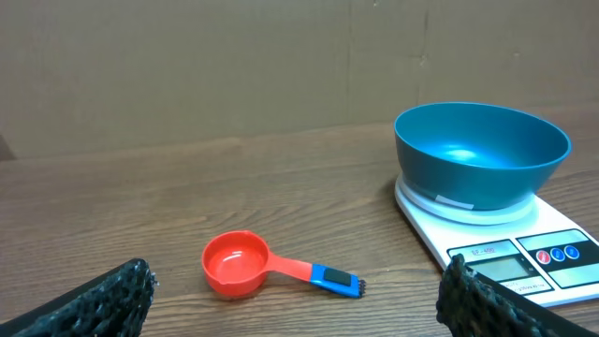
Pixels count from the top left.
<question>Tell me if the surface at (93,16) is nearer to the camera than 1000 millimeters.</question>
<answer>yes</answer>
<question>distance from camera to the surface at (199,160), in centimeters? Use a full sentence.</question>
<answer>Relative to the camera, the surface at (199,160) sits at a depth of 53.2 centimeters.</answer>
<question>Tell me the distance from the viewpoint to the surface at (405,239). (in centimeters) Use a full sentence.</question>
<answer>The depth of the surface at (405,239) is 33.6 centimeters.</answer>
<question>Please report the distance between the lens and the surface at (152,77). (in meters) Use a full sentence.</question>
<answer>The surface at (152,77) appears at a camera distance of 0.546 meters.</answer>
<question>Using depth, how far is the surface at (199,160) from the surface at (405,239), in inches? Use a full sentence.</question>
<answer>The distance separating the surface at (199,160) and the surface at (405,239) is roughly 14.3 inches.</answer>
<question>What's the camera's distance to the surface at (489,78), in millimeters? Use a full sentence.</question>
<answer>The surface at (489,78) lies at roughly 614 millimeters from the camera.</answer>
